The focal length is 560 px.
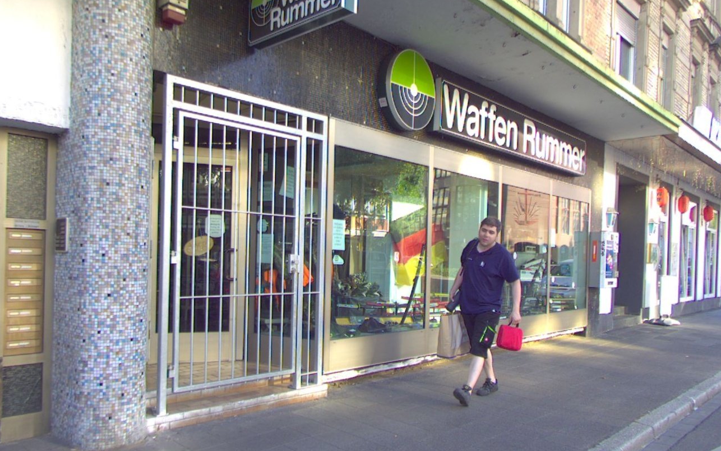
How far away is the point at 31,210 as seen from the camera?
3893 mm

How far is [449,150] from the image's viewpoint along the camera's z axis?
23.6 feet

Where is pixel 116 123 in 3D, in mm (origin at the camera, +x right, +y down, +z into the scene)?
(-1698, -683, 3764)

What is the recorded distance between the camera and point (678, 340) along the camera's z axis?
420 inches

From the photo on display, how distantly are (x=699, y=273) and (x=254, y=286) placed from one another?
1620 centimetres

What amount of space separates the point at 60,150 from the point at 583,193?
29.7ft

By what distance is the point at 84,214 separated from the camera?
3.71 m

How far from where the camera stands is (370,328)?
658cm

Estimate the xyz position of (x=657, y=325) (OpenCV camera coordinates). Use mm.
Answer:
(6336, 2102, 12604)

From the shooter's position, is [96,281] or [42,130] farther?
[42,130]

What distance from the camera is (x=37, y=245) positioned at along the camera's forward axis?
395 centimetres

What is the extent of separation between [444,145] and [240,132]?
260 centimetres

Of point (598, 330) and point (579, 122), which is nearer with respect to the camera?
point (579, 122)

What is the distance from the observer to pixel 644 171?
1339cm

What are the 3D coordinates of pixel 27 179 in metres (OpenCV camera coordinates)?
(-2.44, -0.33, 3.88)

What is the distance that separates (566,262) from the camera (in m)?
11.1

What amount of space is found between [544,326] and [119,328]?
7.25 m

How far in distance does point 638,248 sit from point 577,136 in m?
5.51

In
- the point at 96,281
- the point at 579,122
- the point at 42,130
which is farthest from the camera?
the point at 579,122

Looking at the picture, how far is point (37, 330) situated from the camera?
3911 millimetres

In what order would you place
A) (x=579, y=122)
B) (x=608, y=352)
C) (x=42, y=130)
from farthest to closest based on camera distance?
(x=579, y=122), (x=608, y=352), (x=42, y=130)

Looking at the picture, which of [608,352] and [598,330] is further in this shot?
[598,330]

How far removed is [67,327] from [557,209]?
32.0ft
